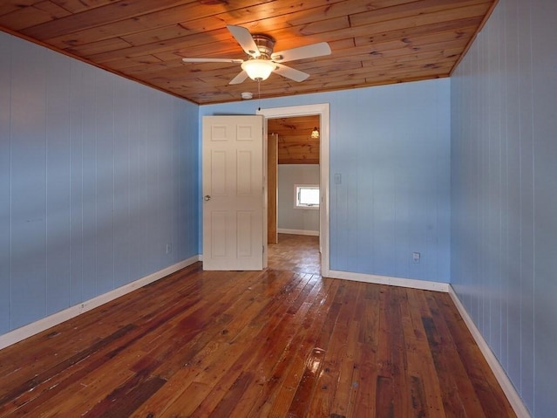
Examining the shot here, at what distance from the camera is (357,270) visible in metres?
3.48

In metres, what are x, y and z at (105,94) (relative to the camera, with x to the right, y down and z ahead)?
(-1.67, -1.10, 2.80)

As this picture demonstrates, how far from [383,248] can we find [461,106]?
1633mm

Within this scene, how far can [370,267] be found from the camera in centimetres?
343

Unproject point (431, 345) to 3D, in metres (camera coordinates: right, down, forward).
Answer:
(1.13, 1.00, 2.12)

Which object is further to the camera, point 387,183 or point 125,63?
point 387,183

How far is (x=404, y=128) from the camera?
127 inches

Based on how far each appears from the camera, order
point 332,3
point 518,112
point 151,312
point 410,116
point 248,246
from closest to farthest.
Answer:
point 518,112
point 332,3
point 151,312
point 410,116
point 248,246

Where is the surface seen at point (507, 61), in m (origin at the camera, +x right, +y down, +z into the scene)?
(1.26, -0.81, 1.59)

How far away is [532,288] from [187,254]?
3.70 meters

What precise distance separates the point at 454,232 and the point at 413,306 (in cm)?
87

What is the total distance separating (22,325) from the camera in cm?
217

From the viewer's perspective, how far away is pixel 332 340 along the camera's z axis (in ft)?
7.13

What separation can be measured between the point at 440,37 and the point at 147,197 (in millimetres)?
3198

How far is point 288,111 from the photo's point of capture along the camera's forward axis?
373 centimetres

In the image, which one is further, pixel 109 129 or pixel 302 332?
pixel 109 129

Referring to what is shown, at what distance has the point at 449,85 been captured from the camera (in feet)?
9.96

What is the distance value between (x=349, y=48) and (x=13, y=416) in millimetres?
3179

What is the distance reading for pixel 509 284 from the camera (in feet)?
5.13

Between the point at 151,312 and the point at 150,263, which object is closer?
the point at 151,312

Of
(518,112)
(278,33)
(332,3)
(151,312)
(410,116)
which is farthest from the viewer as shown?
(410,116)

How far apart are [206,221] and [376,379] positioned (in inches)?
112

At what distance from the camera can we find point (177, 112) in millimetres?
3789
